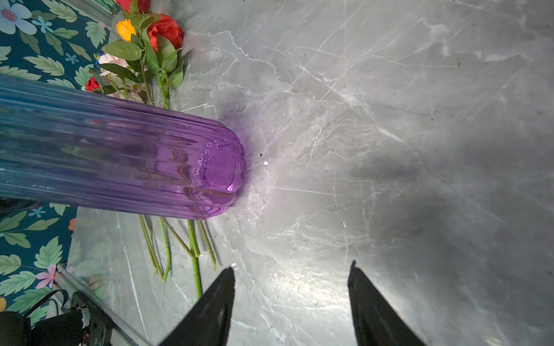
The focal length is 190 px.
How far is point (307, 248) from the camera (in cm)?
17.3
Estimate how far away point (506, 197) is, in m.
0.114
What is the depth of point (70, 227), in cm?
57.1
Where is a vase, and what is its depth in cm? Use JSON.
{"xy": [135, 156], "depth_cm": 15.3}
